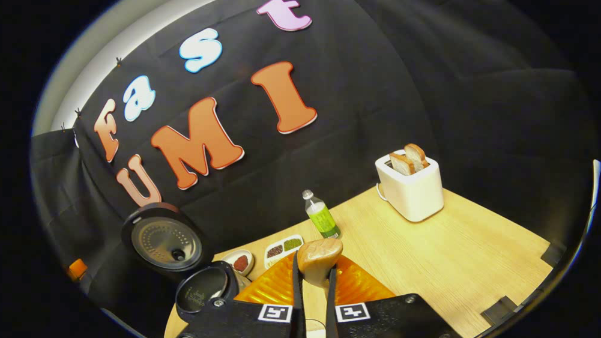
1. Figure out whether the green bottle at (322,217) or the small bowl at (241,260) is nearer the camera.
green bottle
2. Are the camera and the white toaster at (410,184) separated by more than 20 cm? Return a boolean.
true
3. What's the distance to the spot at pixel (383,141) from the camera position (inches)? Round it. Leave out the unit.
30
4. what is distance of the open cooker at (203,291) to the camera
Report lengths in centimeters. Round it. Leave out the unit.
40
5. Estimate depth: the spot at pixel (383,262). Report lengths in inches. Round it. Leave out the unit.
15
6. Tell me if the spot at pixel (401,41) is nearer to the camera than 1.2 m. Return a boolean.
true
